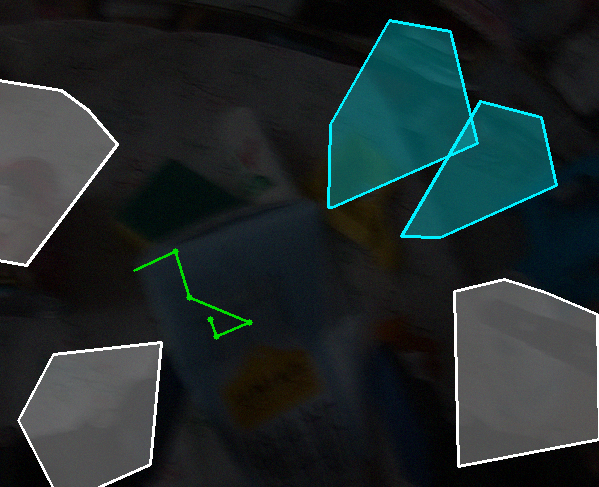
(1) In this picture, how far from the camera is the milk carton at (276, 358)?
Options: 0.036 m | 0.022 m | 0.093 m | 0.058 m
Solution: 0.093 m
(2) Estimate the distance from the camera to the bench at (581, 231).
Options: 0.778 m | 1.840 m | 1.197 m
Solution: 0.778 m
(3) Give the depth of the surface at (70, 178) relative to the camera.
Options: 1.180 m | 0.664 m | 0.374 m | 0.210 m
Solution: 0.210 m
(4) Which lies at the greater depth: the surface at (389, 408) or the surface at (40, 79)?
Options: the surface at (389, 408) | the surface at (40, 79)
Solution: the surface at (40, 79)
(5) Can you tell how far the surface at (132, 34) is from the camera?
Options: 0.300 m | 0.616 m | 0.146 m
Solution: 0.300 m
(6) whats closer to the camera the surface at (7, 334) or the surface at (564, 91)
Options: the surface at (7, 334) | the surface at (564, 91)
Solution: the surface at (7, 334)
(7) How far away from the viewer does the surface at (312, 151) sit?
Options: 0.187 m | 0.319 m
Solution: 0.319 m
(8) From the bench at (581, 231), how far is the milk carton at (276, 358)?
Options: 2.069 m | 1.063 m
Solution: 1.063 m
